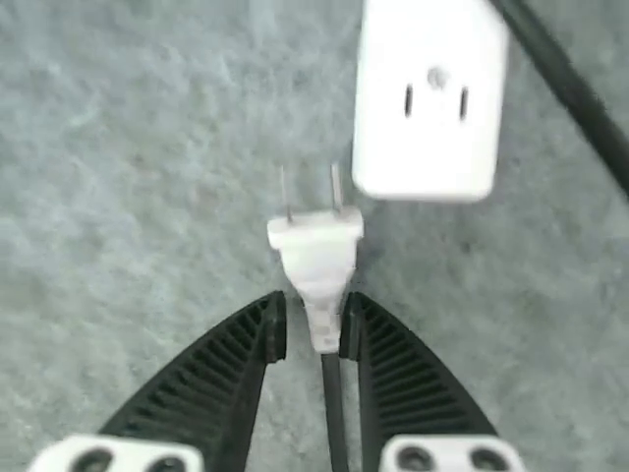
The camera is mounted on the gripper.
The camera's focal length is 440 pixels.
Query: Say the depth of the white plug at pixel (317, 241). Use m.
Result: About 0.108 metres.
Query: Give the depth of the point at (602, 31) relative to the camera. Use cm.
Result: About 11.4 centimetres.
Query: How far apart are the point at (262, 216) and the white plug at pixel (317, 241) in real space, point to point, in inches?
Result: About 0.8 inches.
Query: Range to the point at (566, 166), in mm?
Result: About 123 millimetres.
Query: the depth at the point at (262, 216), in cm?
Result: About 12.1 centimetres.
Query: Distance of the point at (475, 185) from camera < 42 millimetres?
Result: No.
